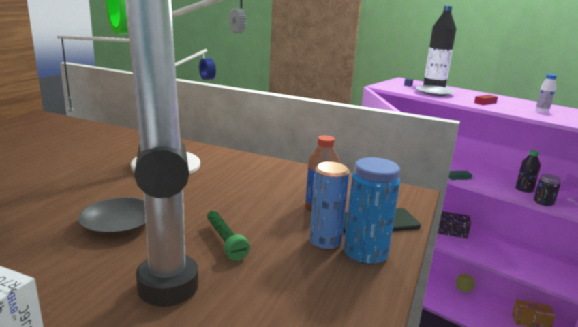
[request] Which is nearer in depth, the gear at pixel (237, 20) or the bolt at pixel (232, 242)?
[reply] the bolt
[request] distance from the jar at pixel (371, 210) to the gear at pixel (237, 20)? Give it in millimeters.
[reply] 428 mm
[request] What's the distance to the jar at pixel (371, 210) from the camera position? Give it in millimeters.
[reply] 664 mm
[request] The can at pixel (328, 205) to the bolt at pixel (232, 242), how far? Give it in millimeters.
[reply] 155 mm
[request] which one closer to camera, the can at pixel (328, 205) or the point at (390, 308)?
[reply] the point at (390, 308)
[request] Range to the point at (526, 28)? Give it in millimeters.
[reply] 2460 mm
